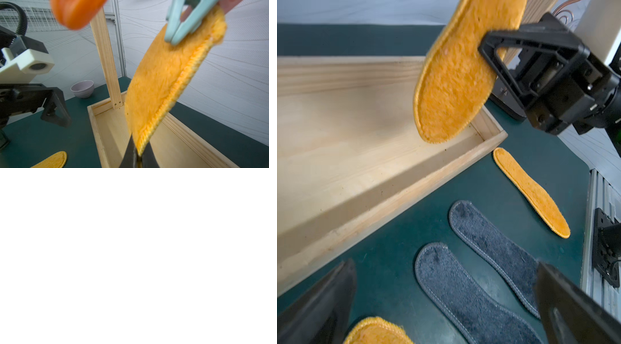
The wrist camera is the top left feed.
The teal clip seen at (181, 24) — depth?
5.7 cm.
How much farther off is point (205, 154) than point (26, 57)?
11.2 cm.
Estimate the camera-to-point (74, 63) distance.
54.7 cm.
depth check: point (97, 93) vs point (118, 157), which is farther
Point (97, 93).
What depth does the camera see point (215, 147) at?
28.8 cm.
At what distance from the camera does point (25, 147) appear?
30.7 cm.
